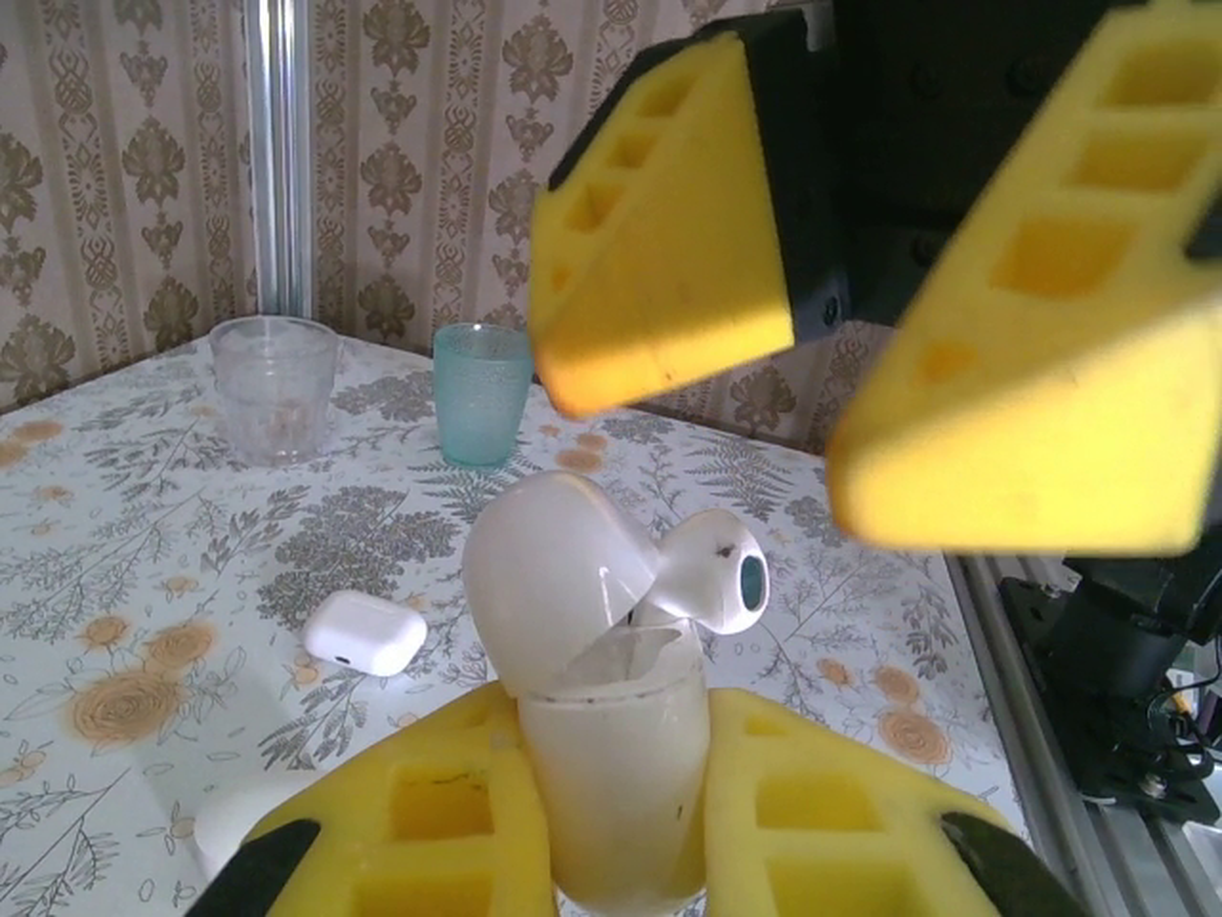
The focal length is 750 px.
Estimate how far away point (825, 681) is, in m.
0.440
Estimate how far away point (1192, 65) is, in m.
0.075
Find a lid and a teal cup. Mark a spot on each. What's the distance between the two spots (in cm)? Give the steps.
Lid: pixel (558, 564), depth ≈ 7.7 cm
Teal cup: pixel (482, 362), depth ≈ 53.3 cm
Difference across the image ≈ 12.1 cm
Depth difference = 53.3 − 7.7 = 45.6 cm
Distance = √(difference across the image² + depth difference²) = √(12.1² + 45.6²) = 47.2 cm
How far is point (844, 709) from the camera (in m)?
0.422
